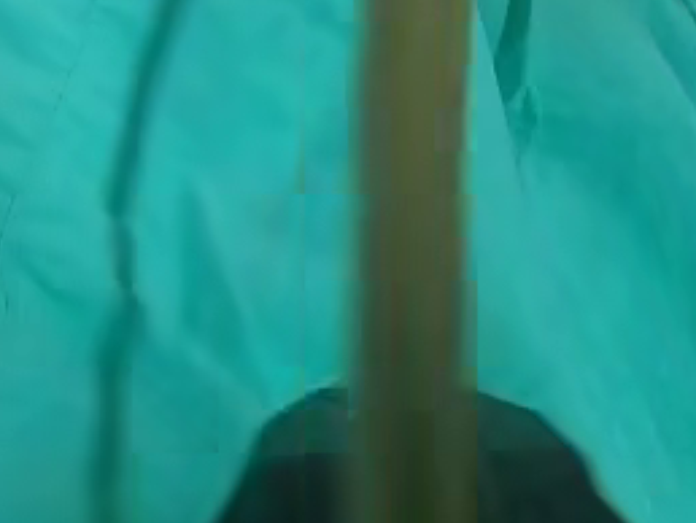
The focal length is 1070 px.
Between pixel (632, 230) and pixel (260, 389), the one that comes first in depth is pixel (260, 389).
Measured from the camera, pixel (524, 335) is 18cm away.
Going straight from pixel (260, 389) to pixel (632, 230) covers 9cm.
The depth of pixel (58, 49) is 18cm.
The depth of pixel (117, 413) is 15cm.
The depth at pixel (246, 79) is 19cm.
